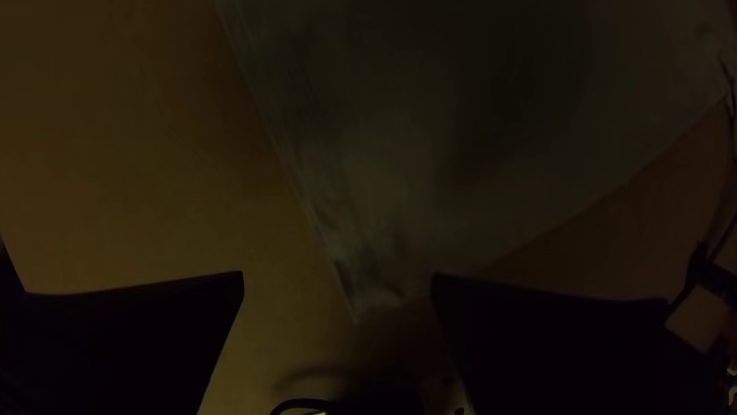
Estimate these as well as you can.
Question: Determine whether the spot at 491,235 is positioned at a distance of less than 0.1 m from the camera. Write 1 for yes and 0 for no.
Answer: 0

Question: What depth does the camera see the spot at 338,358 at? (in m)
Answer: approximately 0.173 m

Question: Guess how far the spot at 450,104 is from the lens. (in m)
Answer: approximately 0.145 m

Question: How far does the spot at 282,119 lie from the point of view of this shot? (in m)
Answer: approximately 0.141 m

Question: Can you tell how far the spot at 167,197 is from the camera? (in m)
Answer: approximately 0.144 m

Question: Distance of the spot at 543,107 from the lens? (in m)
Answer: approximately 0.149 m

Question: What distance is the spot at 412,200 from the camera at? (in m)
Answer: approximately 0.155 m

